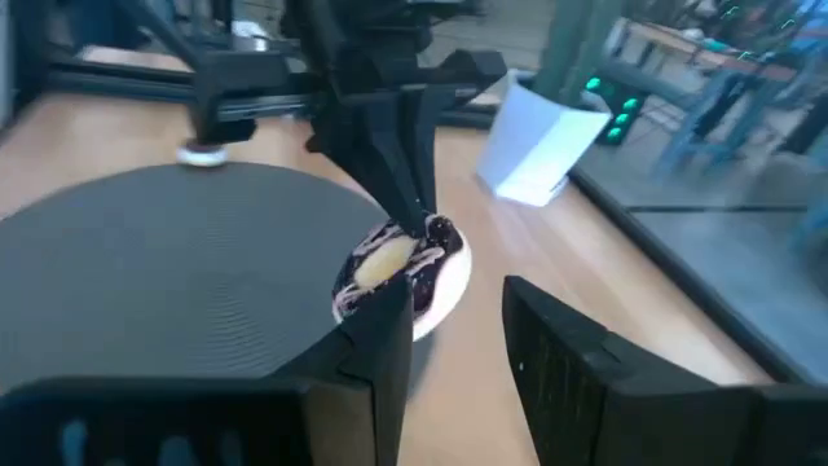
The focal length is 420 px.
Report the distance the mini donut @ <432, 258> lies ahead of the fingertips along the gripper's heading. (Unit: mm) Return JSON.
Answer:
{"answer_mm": 98}
